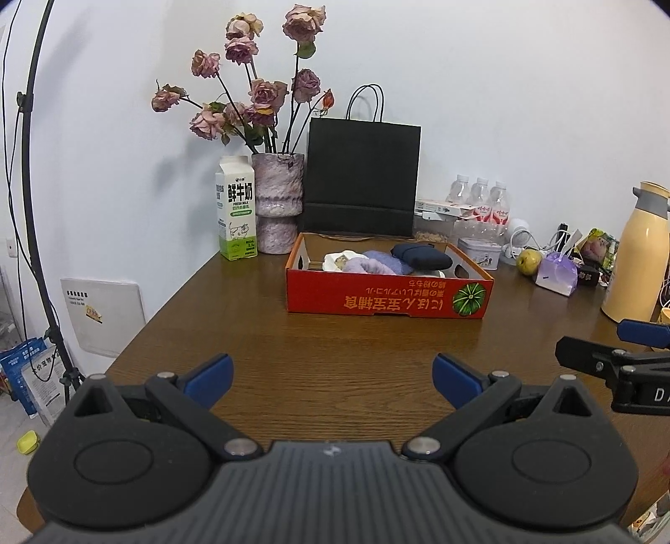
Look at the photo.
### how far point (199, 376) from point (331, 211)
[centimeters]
63.7cm

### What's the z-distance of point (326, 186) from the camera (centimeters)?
69.1cm

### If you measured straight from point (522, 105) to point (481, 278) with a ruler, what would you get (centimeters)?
62.8cm

